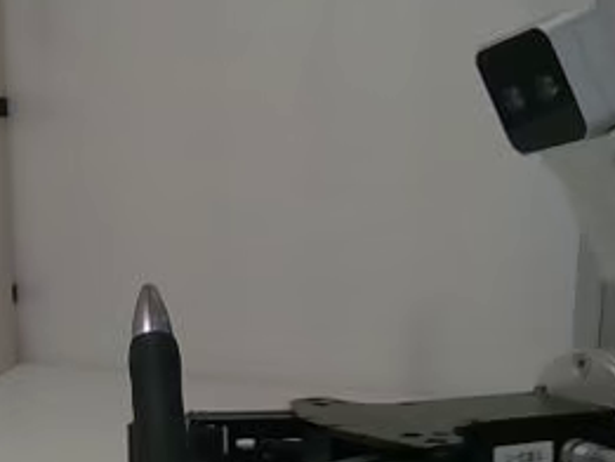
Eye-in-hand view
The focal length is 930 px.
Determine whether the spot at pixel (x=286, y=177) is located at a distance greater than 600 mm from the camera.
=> Yes.
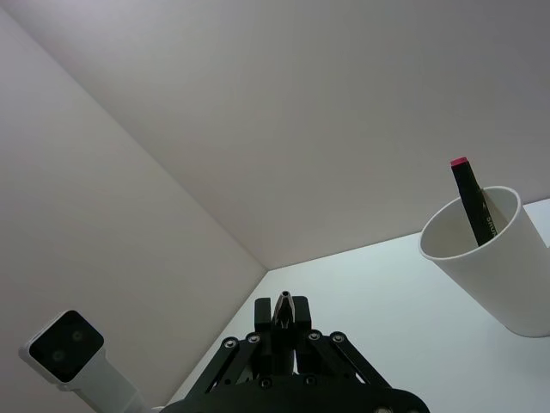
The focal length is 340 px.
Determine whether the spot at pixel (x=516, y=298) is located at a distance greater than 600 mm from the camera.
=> No.
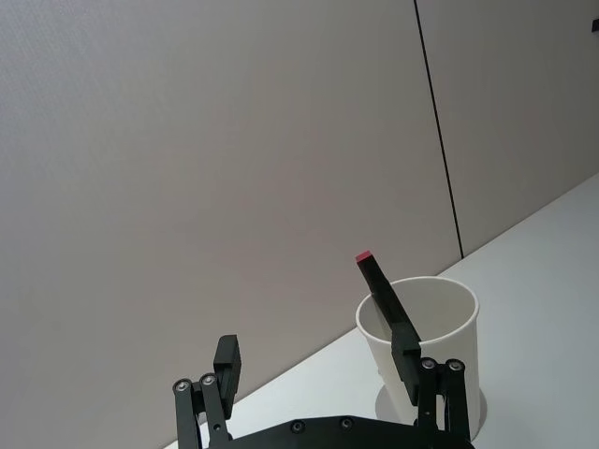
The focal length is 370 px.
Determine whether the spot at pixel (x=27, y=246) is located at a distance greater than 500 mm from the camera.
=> No.
